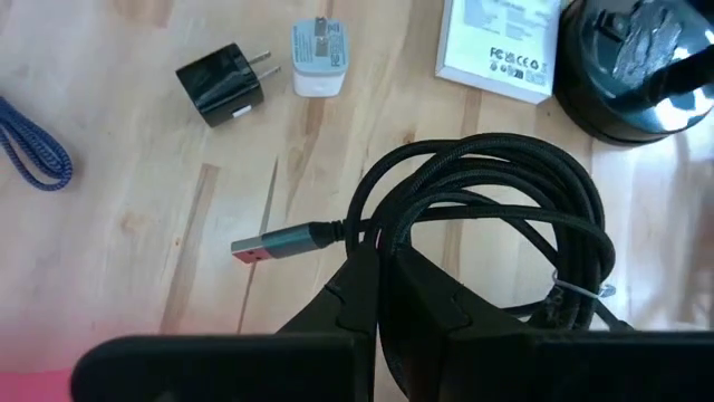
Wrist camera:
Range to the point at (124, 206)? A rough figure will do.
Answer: 0.22 meters.
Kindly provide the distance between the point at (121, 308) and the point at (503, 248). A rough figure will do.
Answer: 0.25 meters.
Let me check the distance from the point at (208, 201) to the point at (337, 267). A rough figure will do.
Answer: 0.09 meters.
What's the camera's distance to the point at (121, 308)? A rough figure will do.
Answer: 0.21 meters.
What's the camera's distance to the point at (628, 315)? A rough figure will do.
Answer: 0.26 meters.
